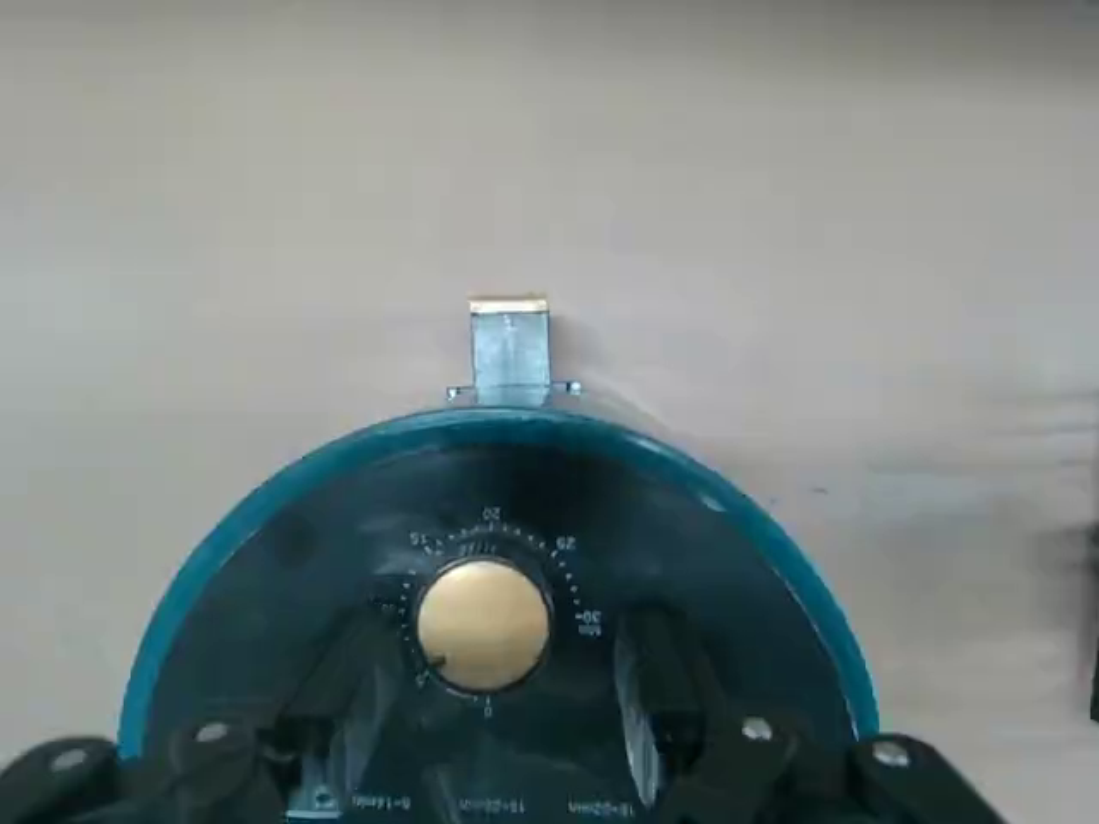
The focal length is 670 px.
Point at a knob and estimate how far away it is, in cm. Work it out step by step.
Pixel: (485, 625)
Endpoints: (437, 579), (530, 672)
Span in the image = sqrt((530 - 437)^2 + (672 - 579)^2) = 132 px
Physical span ≈ 3.1 cm
Distance from the camera = focal length * physical span / span in the image = 670 * 3.1 / 132 = 15.7 cm
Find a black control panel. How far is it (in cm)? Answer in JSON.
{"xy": [565, 498], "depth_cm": 17.3}
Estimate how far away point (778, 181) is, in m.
0.418
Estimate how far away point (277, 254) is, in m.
0.428
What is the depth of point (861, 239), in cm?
41.9
